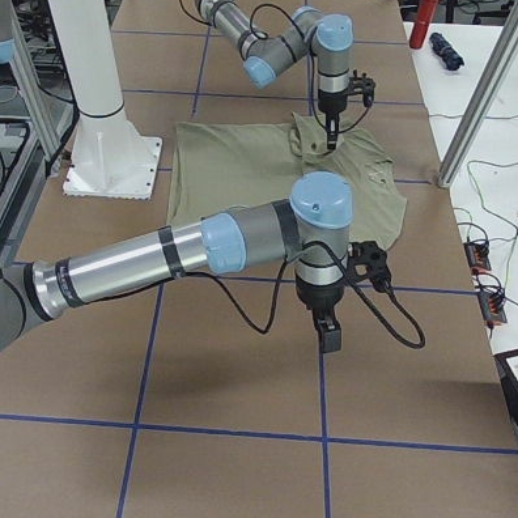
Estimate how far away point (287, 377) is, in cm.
108.9
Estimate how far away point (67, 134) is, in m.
1.433
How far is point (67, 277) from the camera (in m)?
0.721
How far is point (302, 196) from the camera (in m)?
0.585
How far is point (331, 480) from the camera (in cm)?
96.1
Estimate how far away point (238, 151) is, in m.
1.532
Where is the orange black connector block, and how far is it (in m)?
(476, 251), 1.381 m
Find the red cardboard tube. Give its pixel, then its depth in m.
(428, 5), 1.958 m
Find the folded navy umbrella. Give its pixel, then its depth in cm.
(445, 50), 203.3 cm
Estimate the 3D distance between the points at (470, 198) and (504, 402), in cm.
76.9
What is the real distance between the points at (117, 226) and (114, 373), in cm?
45.0
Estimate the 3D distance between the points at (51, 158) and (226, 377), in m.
0.859
